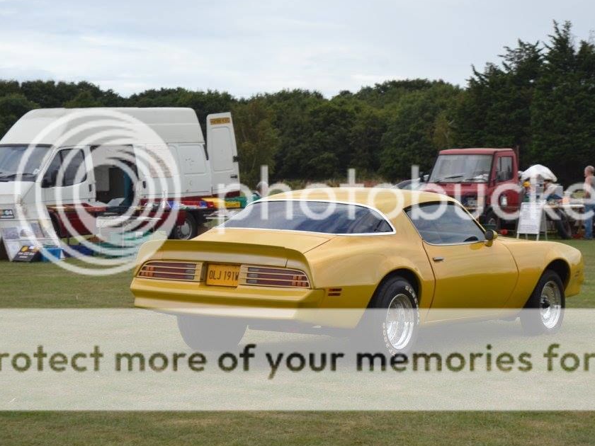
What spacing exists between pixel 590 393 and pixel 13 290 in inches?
372

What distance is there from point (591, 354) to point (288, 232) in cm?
279

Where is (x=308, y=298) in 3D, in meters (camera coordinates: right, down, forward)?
(0.08, 0.56, 8.41)

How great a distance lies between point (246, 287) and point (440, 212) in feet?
8.11

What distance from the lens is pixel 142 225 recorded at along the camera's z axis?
2508 cm

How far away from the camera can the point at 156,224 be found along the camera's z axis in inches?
1024

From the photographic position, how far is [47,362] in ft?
30.3

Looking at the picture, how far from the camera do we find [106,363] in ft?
30.1

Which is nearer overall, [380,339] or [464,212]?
[380,339]

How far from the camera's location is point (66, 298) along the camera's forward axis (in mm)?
14372

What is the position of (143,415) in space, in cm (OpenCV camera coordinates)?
(-95, 119, 705)

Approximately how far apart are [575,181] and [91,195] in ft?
175

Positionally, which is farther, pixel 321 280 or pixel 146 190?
pixel 146 190

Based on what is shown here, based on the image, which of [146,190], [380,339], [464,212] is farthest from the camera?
[146,190]

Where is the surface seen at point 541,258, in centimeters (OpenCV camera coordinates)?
(237, 34, 1097)

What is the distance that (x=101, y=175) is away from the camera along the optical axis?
28.9 meters

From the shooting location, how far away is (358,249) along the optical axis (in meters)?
8.99

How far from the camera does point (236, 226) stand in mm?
9877

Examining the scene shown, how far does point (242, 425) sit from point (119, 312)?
632 centimetres

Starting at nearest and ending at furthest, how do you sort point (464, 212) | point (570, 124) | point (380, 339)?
point (380, 339), point (464, 212), point (570, 124)

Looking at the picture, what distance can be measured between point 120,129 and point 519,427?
2148 cm

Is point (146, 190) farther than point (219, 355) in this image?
Yes

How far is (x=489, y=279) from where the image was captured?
1024cm
